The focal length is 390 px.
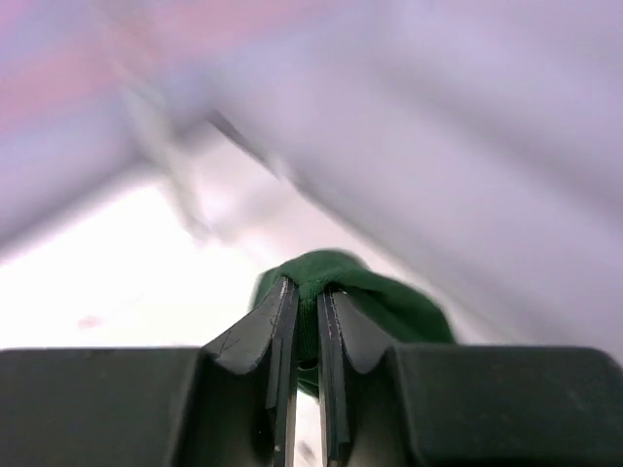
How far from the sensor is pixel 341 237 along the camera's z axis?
589 mm

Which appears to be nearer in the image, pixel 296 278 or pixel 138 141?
pixel 296 278

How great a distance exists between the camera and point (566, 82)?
0.991ft

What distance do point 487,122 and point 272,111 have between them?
14.00 inches

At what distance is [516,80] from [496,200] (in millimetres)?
131

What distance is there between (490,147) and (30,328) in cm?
59.1

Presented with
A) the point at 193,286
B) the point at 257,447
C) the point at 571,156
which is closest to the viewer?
the point at 257,447

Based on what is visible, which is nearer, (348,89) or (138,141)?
(348,89)

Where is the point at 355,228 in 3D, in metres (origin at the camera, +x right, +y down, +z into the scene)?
(0.075, -0.006, 0.607)

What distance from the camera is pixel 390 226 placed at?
573 mm

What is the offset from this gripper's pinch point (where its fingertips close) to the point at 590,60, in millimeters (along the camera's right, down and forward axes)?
(211, -149, 134)

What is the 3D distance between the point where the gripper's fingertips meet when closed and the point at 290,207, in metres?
0.479

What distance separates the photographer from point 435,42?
1.179 ft

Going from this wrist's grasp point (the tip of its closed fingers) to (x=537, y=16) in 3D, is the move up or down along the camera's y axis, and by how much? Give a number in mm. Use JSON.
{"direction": "up", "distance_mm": 186}

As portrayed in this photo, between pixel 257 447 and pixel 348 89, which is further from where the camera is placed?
pixel 348 89

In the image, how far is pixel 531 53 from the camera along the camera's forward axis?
1.008 feet

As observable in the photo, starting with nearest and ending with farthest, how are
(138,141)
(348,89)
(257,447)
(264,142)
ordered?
(257,447)
(348,89)
(138,141)
(264,142)

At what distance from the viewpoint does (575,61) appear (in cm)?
29.0

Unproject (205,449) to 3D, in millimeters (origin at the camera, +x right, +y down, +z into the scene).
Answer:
(-11, 23, 41)

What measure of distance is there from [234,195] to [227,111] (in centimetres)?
20.0

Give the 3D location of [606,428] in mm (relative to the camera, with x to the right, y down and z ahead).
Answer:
(22, 15, 29)

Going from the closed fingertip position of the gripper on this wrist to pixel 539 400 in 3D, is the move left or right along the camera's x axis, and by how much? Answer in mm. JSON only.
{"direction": "right", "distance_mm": 18}

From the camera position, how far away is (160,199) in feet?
2.052

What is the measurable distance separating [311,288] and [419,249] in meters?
0.459

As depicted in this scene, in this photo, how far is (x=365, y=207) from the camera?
0.591 m

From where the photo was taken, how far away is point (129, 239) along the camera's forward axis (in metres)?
0.577

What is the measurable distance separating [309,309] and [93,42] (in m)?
0.548
